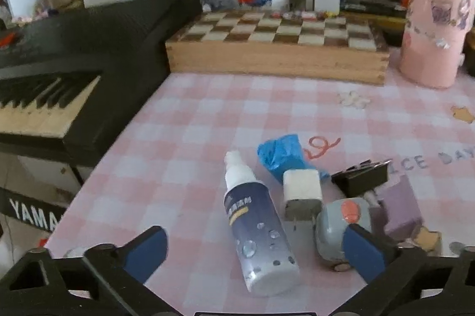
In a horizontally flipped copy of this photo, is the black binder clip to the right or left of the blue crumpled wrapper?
left
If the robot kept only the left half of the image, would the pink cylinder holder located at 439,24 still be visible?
no
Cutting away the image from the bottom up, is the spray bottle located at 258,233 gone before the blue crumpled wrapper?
yes
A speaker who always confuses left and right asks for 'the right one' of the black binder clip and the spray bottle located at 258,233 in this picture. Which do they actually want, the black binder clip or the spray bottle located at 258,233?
the spray bottle
